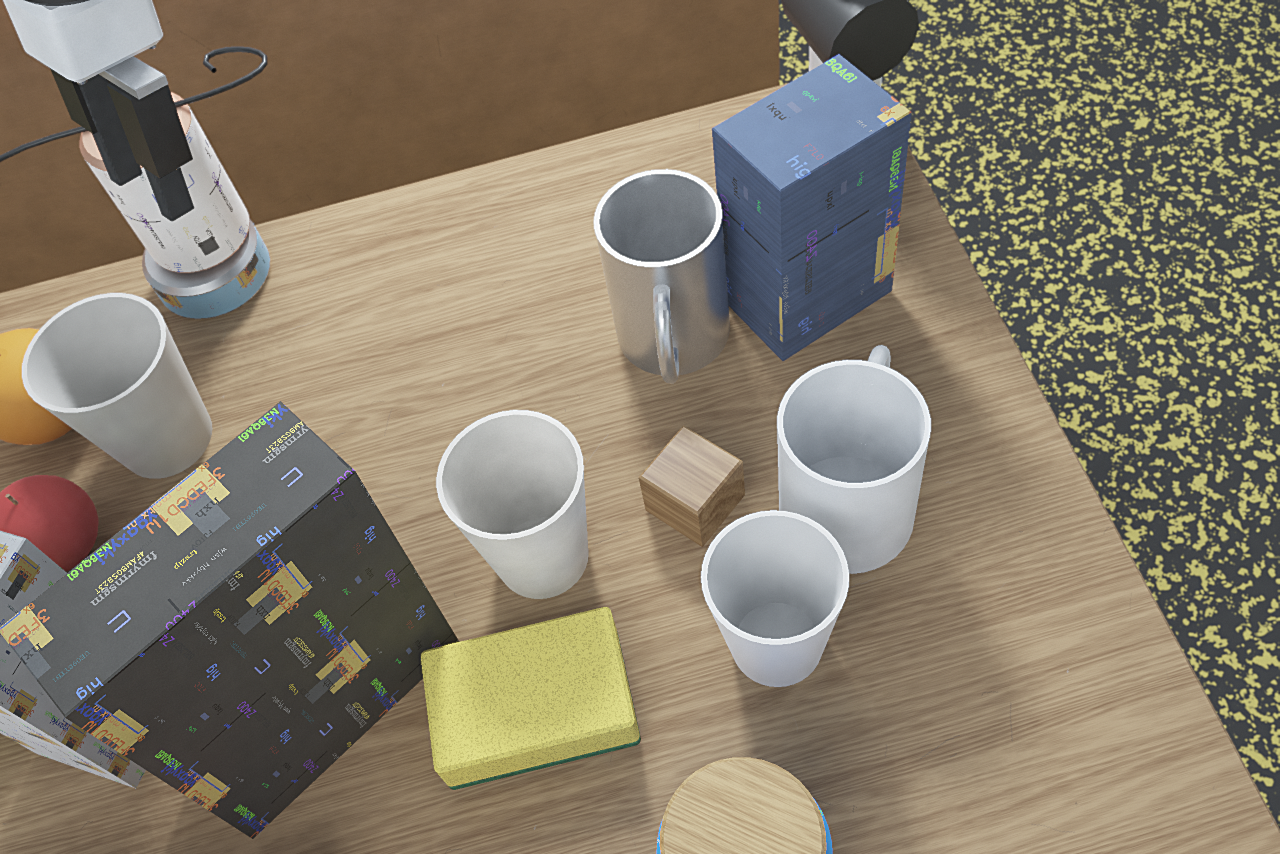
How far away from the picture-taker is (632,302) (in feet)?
2.477

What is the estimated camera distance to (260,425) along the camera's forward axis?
22.45 inches

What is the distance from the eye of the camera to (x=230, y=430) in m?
0.829

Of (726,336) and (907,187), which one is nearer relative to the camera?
(726,336)

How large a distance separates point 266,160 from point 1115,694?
92.1cm

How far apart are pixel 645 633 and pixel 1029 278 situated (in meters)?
1.220

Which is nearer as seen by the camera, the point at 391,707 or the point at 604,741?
the point at 604,741

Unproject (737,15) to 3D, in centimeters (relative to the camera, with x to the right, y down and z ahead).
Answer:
(9.7, -40.8, 120.0)

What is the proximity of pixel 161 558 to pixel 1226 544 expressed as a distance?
4.425 feet

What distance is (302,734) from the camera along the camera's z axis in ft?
2.137

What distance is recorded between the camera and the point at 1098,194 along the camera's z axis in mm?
1817

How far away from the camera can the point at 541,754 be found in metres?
0.661

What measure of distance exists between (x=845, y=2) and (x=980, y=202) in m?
1.140

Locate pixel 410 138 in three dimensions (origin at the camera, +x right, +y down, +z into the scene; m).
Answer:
(-0.231, -0.291, 1.222)

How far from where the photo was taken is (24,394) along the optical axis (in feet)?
2.578

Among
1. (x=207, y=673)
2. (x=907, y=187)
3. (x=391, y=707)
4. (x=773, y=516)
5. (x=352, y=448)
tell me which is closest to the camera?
(x=207, y=673)

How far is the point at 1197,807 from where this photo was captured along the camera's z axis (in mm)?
633
